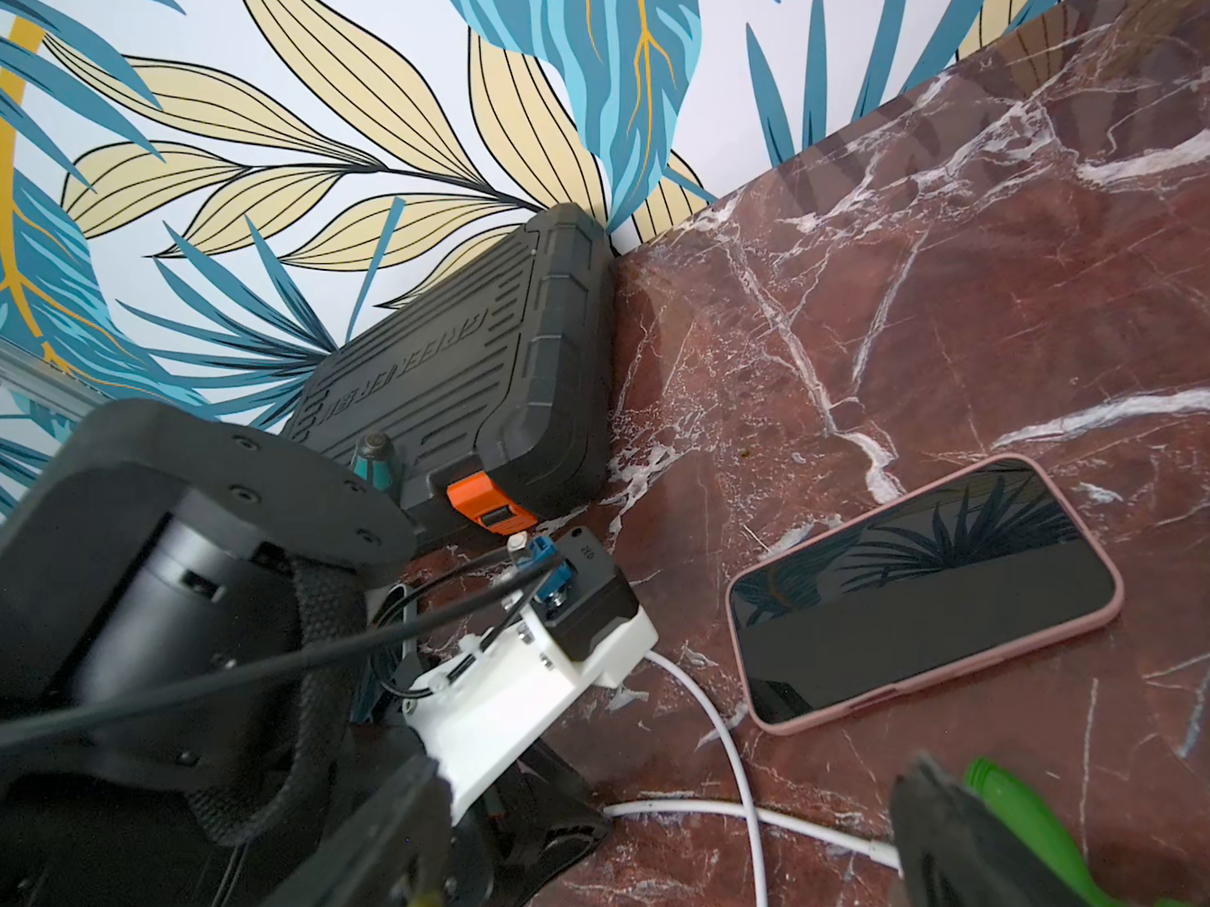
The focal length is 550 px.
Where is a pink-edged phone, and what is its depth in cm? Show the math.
Position in the image: (969, 574)
Edge pixels: (736, 653), (1086, 527)
Size in pixels = sqrt((1086 - 736)^2 + (653 - 527)^2) = 372 px
True size: about 15.1 cm
Distance from the camera = focal length * true size / size in pixels = 550 * 15.1 / 372 = 22.3 cm
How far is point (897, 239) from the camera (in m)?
0.36
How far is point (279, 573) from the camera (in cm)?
11.6
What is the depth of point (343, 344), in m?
0.64
